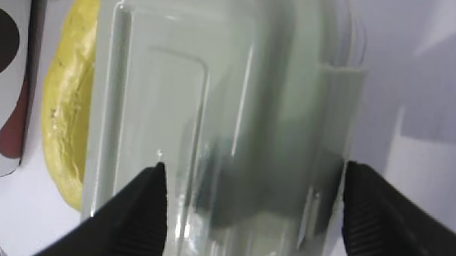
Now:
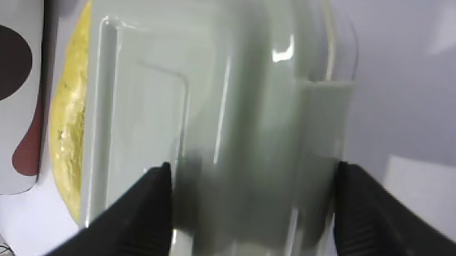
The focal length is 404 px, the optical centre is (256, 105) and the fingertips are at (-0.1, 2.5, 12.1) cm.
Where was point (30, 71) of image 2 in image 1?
[17, 51]
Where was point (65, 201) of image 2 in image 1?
[56, 182]
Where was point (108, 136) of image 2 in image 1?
[119, 118]
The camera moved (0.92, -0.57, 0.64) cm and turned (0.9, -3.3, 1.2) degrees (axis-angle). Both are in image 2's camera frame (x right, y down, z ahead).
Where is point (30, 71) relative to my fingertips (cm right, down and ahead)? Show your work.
Same point in image 1: (17, 51)
Lens distortion: small
With the camera's turn undone = (17, 51) rotated by (-0.9, 3.3, -1.2) degrees = (47, 64)
Shift in x = 47 − 30 = 17 px
Pixels from centre = 47 − 256 = -209 px
Depth = (focal length × move right − pixels from centre × move ahead) ÷ shift = (404 × 0.92 − (-209) × 0.64) ÷ 17 = (371.68 − (-133.76)) ÷ 17 = 505.44 ÷ 17 = 29.7 cm
Right of the camera ≈ -16.4 cm
Down from the camera ≈ -2.5 cm
Offset = (right, down, depth) − fingertips = (-16.4, -2.5, 29.7) − (-0.1, 2.5, 12.1) = (-16.3, -5.0, 17.6) cm
Is that point where the fingertips would close? no
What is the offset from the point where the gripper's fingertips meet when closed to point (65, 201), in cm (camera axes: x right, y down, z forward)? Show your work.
Same point in image 1: (56, 182)
Lens distortion: small
With the camera's turn undone = (56, 182) rotated by (-0.9, 3.3, -1.2) degrees = (85, 190)
Shift in x = 85 − 65 = 20 px
Pixels from centre = 85 − 256 = -171 px
Depth = (focal length × move right − pixels from centre × move ahead) ÷ shift = (404 × 0.92 − (-171) × 0.64) ÷ 20 = (371.68 − (-109.44)) ÷ 20 = 481.12 ÷ 20 = 24.1 cm
Right of the camera = (x − centre x) × depth ÷ focal length = (65 − 256) × 24.1 ÷ 404 = -11.4 cm
Down from the camera = (y − centre y) × depth ÷ focal length = (201 − 105) × 24.1 ÷ 404 = 5.7 cm
Offset = (right, down, depth) − fingertips = (-11.4, 5.7, 24.1) − (-0.1, 2.5, 12.1) = (-11.3, 3.2, 12.0) cm
Is that point where the fingertips would close? no
